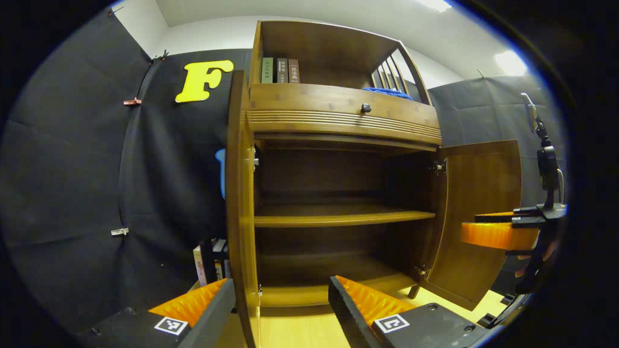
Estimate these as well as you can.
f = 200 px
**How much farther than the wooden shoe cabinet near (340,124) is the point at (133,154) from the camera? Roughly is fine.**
approx. 156 mm

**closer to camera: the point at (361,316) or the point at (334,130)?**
the point at (361,316)

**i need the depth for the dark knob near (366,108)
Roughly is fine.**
approx. 446 mm

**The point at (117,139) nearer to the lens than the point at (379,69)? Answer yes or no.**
yes

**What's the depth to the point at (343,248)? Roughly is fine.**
approx. 833 mm

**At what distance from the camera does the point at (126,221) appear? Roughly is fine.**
approx. 550 mm

